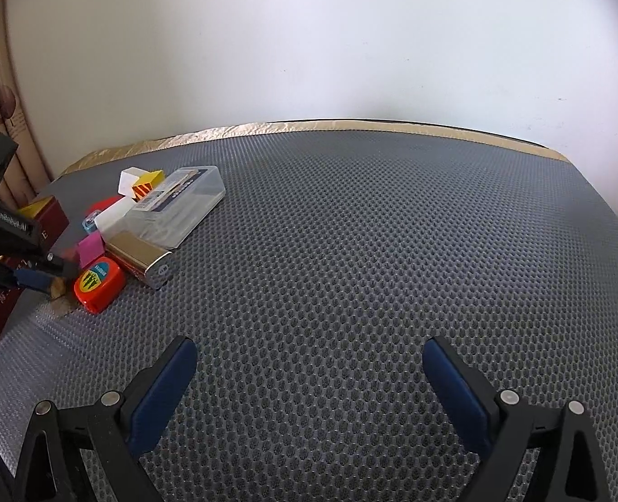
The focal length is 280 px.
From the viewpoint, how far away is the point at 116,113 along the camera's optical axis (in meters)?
0.497

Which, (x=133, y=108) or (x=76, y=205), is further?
(x=133, y=108)

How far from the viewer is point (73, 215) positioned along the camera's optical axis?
1.064 feet

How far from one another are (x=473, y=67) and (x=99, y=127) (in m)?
0.848

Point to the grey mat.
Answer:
(379, 268)

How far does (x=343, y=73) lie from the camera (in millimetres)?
415

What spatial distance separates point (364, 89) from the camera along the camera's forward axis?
0.428 m

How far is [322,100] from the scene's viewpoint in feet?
1.497

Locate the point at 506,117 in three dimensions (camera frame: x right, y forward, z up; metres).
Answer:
(0.377, 0.391, 0.261)

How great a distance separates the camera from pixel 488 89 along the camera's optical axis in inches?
14.49

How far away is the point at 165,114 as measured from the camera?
50.0 cm

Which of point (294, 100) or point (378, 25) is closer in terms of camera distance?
point (378, 25)

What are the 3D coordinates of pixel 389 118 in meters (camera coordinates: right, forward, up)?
(0.147, 0.460, 0.244)

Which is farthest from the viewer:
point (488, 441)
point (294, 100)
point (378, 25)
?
point (294, 100)

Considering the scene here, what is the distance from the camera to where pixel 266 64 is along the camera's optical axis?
1.380 ft

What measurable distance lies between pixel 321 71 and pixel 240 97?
0.525 ft

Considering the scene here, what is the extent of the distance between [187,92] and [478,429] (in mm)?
631

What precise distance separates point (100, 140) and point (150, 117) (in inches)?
7.99
